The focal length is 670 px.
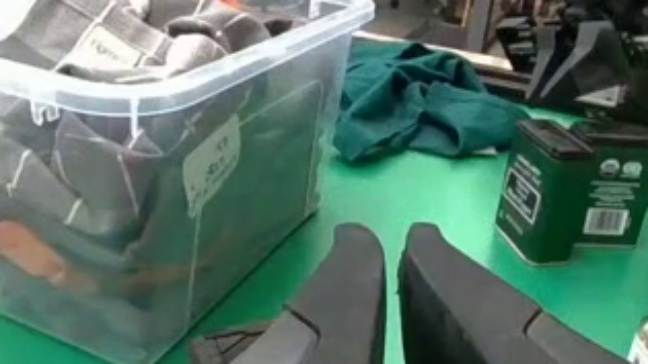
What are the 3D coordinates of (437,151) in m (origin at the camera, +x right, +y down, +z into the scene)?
(0.097, -0.027, 0.576)

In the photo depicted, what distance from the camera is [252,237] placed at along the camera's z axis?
395mm

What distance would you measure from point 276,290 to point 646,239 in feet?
0.880

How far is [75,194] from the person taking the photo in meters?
0.286

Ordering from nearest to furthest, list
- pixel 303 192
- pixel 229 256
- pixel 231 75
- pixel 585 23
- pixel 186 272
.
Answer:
pixel 231 75 → pixel 186 272 → pixel 229 256 → pixel 303 192 → pixel 585 23

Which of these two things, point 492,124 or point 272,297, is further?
point 492,124

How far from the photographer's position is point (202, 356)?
230 millimetres

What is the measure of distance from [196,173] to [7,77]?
0.092m

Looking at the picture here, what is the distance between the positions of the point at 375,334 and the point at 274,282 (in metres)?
0.336

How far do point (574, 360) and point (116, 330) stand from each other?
0.293 m

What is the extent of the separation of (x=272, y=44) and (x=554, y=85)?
0.298 m

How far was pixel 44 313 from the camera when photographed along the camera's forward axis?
34.3 cm

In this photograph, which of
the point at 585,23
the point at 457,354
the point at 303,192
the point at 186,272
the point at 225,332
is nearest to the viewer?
the point at 457,354

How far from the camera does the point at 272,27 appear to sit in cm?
43.1

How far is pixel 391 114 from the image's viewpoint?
2.012ft

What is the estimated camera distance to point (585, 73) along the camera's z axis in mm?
528

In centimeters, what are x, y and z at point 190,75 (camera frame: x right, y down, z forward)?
(-5.4, -4.3, 26.7)

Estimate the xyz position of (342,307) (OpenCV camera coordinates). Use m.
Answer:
(0.002, 0.014, 0.075)

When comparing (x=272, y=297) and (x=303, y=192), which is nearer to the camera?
(x=272, y=297)

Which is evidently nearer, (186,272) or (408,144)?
(186,272)

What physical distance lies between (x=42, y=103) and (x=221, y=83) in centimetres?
7.0

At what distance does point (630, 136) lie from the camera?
0.436 m

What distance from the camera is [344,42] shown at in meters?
0.428
